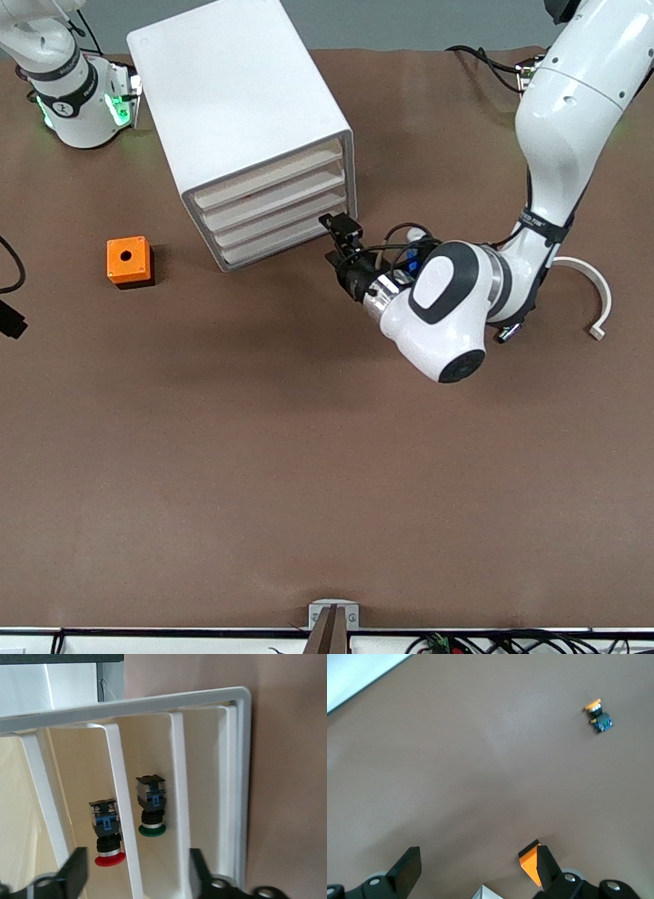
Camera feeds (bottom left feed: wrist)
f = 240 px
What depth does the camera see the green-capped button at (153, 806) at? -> 31.5 cm
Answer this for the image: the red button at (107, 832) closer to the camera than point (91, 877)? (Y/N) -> Y
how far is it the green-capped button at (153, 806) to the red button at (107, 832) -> 6.6 cm
